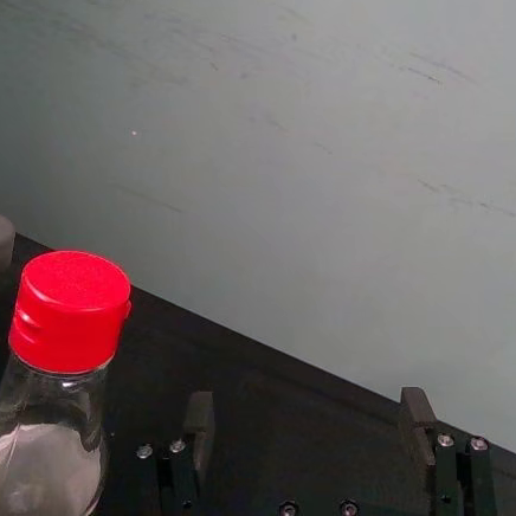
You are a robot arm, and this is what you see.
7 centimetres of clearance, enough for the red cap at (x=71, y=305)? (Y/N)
Y.
